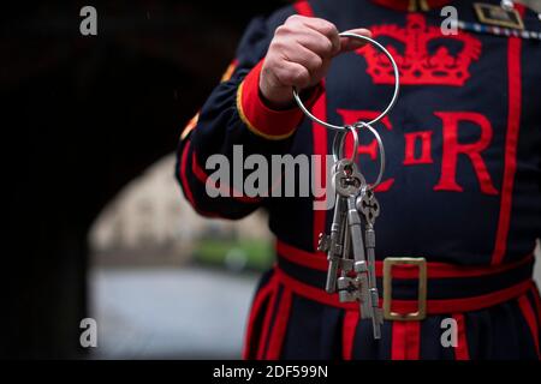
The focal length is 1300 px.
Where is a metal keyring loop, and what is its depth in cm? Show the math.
Position in the image: (379, 117)
Endpoints: (315, 121), (393, 59)
Size in the image = √((393 − 315)² + (121 − 59)²) = 100 px
True size ≈ 11.5 cm
Distance from the camera = focal length × true size ÷ size in the image = 1300 × 11.5 ÷ 100 = 149.5 cm
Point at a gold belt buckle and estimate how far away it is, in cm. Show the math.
Position in the image: (390, 288)
Endpoints: (404, 257), (405, 321)
Size in the image = √((405 − 404)² + (321 − 257)²) = 64 px
True size ≈ 8.5 cm
Distance from the camera = focal length × true size ÷ size in the image = 1300 × 8.5 ÷ 64 = 172.7 cm
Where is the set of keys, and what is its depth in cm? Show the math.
Position in the image: (354, 213)
Endpoints: (356, 35), (375, 337)
Size in the image = √((375 − 356)² + (337 − 35)²) = 303 px
True size ≈ 35.0 cm
Distance from the camera = focal length × true size ÷ size in the image = 1300 × 35.0 ÷ 303 = 150.2 cm
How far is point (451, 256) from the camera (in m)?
1.74
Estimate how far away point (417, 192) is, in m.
1.73
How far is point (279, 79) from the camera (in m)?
1.57
